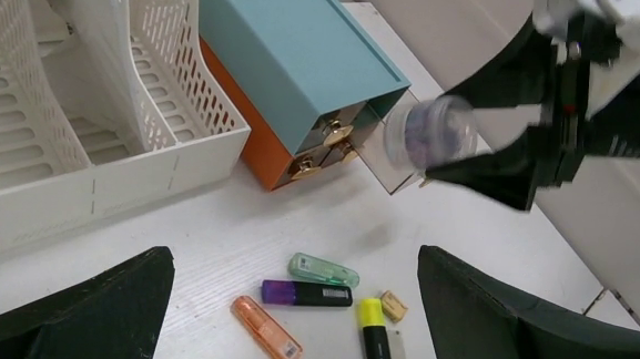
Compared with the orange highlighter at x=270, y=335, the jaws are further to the right in the image.
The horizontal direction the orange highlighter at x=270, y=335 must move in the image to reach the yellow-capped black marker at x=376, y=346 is right.
